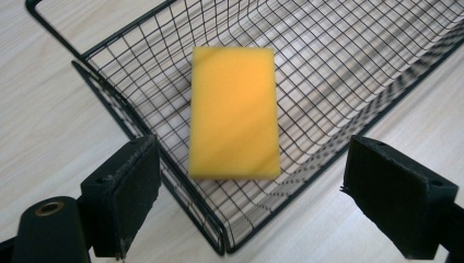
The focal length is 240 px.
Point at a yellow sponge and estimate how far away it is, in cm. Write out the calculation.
Pixel: (234, 133)
Opposite edges: (234, 47), (234, 178)
Apparent size = 178 - 47 = 131 px
Actual size: about 10.6 cm
Distance = focal length * actual size / apparent size = 240 * 10.6 / 131 = 19.4 cm
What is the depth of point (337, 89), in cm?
23.1
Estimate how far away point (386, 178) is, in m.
0.07
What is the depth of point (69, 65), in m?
0.23
